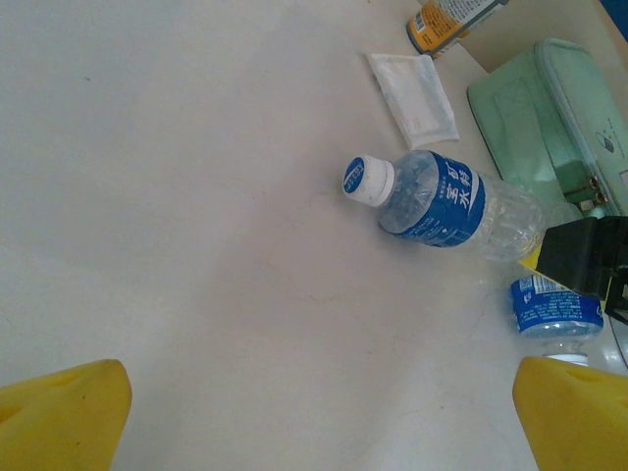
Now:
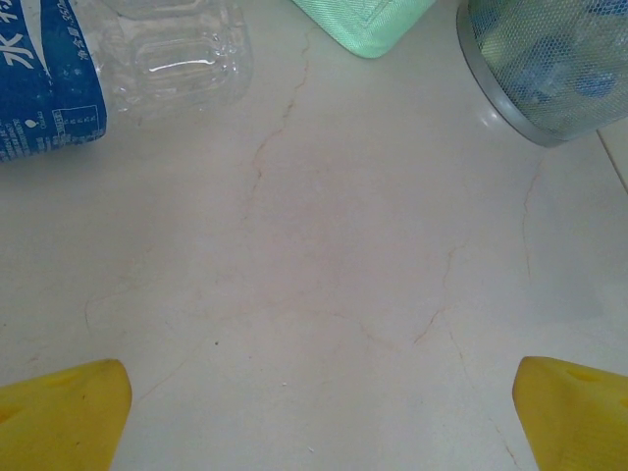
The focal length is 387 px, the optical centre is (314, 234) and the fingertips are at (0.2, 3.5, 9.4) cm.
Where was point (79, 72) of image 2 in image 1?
[477, 217]
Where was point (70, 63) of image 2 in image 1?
[477, 212]
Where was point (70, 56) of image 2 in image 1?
[479, 209]
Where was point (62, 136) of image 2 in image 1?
[442, 241]
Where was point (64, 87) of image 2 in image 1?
[468, 221]
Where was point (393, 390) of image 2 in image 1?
out of view
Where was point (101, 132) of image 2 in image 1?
[452, 247]
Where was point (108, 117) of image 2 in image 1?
[466, 241]
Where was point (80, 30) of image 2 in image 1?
[486, 199]
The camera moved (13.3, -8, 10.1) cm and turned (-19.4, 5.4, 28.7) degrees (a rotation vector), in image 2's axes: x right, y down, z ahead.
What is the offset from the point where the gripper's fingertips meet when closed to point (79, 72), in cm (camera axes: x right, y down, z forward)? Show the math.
Same point in image 1: (477, 217)
Lens distortion: small
Without the rotation = (477, 217) rotated by (19.4, -5.4, -28.7) degrees = (388, 11)
Shift in x = 388 - 79 = 309 px
Pixels from centre = 388 - 314 = 74 px
Depth = (focal length * move right - pixels from centre * move ahead) / shift = (387 * 13.3 - 74 * 10.1) / 309 = (5147.1 - 747.4) / 309 = 4399.7 / 309 = 14.2 cm
Right of the camera ≈ -8.7 cm
Down from the camera ≈ -6.1 cm
From the fingertips = (right, down, depth) - fingertips = (-8.7, -6.1, 14.2) - (0.2, 3.5, 9.4) = (-8.9, -9.6, 4.8) cm
If I closed now, would that point be between the fingertips? no
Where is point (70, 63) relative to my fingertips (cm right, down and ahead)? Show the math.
Same point in image 1: (477, 212)
Lens distortion: small
Without the rotation = (477, 212) rotated by (19.4, -5.4, -28.7) degrees = (386, 5)
Shift in x = 386 - 70 = 316 px
Pixels from centre = 386 - 314 = 72 px
Depth = (focal length * move right - pixels from centre * move ahead) / shift = (387 * 13.3 - 72 * 10.1) / 316 = (5147.1 - 727.2) / 316 = 4419.9 / 316 = 14.0 cm
Right of the camera ≈ -9.0 cm
Down from the camera ≈ -6.3 cm
From the fingertips = (right, down, depth) - fingertips = (-9.0, -6.3, 14.0) - (0.2, 3.5, 9.4) = (-9.2, -9.8, 4.6) cm
If I closed now, would that point be between the fingertips? no
